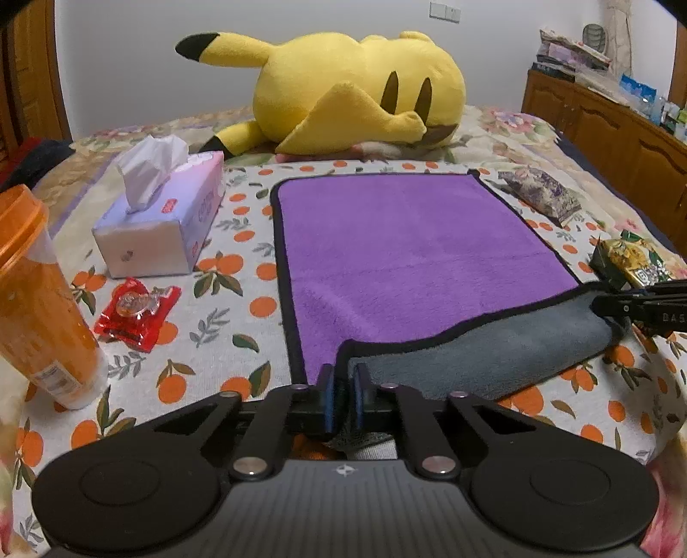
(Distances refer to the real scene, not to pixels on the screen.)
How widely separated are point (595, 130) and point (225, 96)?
1805mm

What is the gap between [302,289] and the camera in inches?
9.56

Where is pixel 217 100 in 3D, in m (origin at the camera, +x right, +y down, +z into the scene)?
(-0.634, -0.963, 1.253)

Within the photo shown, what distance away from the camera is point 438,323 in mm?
225

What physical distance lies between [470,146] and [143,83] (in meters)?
1.523

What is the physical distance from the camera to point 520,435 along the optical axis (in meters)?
0.065

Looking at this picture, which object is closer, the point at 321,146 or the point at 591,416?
the point at 591,416

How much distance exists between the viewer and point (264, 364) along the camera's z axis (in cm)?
19.8

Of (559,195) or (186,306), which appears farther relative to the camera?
(559,195)

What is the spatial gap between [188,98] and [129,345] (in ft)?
5.091

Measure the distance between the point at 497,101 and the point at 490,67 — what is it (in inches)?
8.83

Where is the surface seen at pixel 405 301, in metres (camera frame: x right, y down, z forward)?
(0.044, 0.003, 0.240)

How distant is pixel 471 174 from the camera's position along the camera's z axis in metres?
0.438

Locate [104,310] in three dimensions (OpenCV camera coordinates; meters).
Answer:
(-0.195, 0.011, 0.204)

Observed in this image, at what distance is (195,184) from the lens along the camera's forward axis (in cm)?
26.0

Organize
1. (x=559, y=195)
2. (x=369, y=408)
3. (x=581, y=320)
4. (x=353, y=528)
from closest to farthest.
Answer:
(x=353, y=528), (x=369, y=408), (x=581, y=320), (x=559, y=195)

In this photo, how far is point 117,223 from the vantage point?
0.211 metres

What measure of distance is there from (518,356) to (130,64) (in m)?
1.819

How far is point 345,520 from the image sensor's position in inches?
1.75

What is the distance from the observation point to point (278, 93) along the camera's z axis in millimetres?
424

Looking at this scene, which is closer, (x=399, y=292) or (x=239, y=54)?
(x=399, y=292)

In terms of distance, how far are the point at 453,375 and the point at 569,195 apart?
42.4cm

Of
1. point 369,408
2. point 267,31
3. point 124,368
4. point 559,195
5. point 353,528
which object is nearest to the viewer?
point 353,528
